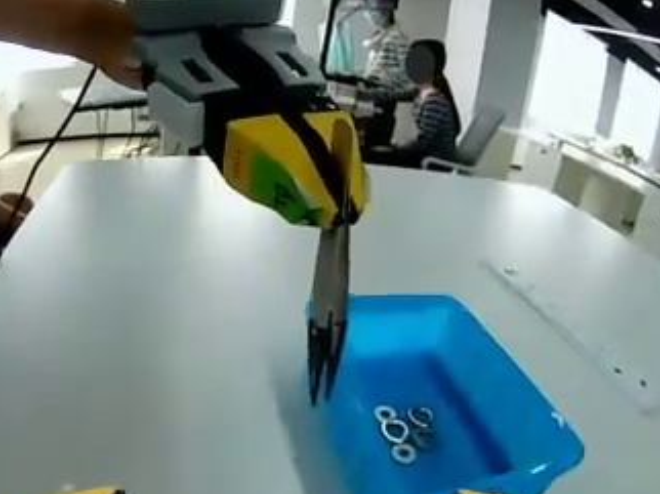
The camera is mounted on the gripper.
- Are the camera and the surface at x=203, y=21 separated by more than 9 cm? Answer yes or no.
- yes
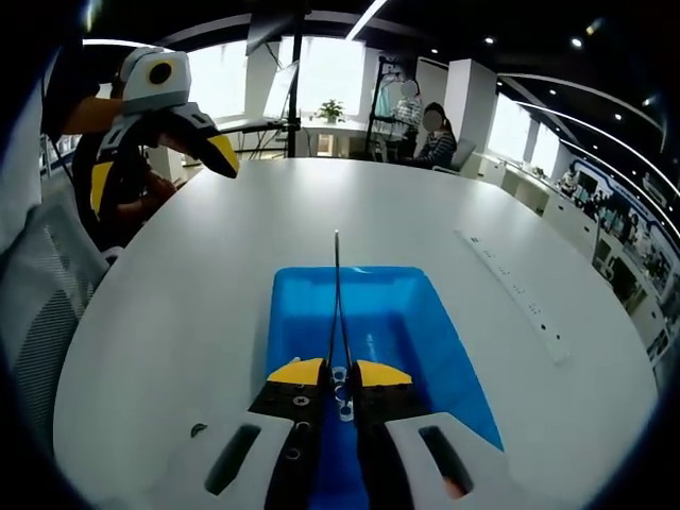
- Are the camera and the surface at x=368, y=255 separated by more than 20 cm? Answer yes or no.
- yes
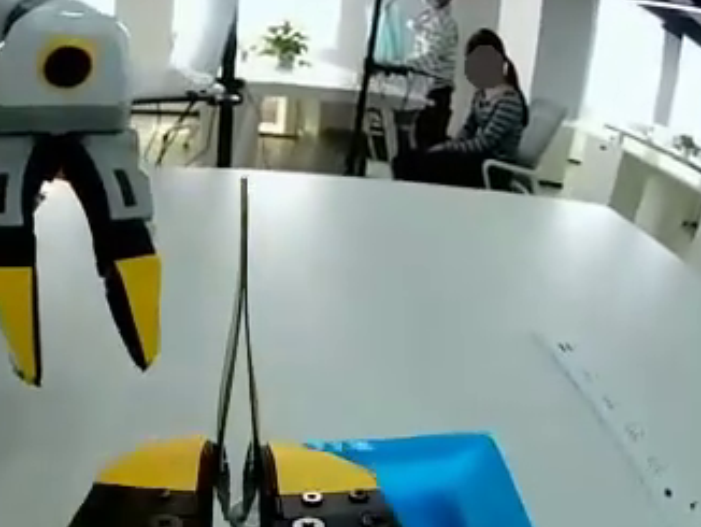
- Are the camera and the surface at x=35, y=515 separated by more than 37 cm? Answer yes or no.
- no
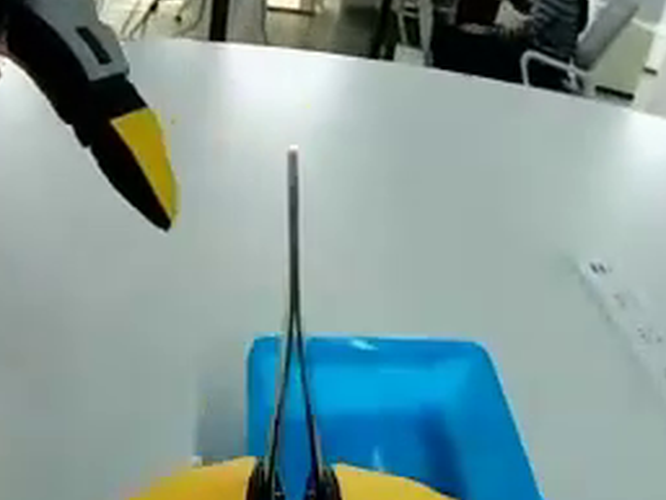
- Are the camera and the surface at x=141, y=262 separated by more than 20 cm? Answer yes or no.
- yes
